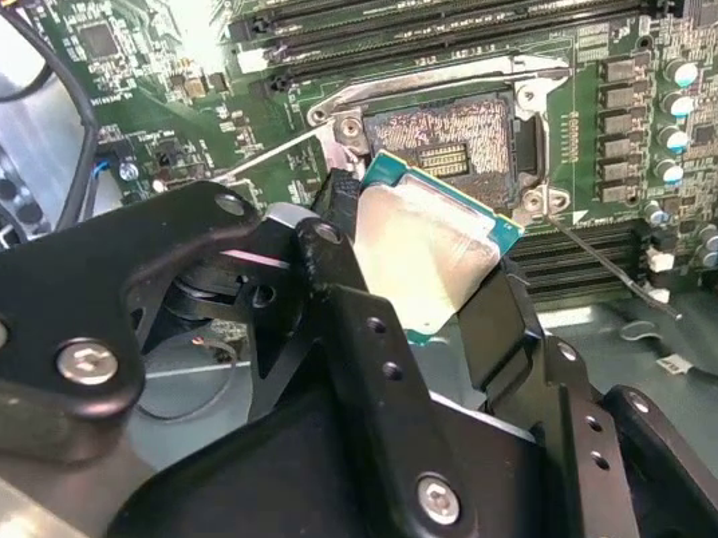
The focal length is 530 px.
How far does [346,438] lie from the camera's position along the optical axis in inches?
2.78

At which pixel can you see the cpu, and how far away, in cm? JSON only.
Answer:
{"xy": [426, 250], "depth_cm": 14.2}

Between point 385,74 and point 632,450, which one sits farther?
point 385,74

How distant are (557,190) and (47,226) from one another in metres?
0.245

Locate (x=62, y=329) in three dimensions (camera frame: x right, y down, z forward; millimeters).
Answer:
(-35, 7, 63)

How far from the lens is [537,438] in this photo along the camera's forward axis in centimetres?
9.3

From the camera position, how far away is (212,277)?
0.102 meters

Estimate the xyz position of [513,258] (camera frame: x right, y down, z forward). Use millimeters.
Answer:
(73, -5, 247)

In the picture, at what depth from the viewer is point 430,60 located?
19.9 centimetres

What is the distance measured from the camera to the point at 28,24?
195 millimetres

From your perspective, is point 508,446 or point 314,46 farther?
point 314,46

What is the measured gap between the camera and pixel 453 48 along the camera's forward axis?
0.195 meters

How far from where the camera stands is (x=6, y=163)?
25.1 centimetres

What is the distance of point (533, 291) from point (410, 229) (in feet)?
0.459

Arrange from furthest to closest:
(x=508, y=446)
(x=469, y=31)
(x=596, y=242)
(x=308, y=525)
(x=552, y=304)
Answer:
(x=552, y=304) → (x=596, y=242) → (x=469, y=31) → (x=508, y=446) → (x=308, y=525)

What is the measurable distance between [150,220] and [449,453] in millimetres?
60

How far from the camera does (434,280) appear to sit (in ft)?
0.486

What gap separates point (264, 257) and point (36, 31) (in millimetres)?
160
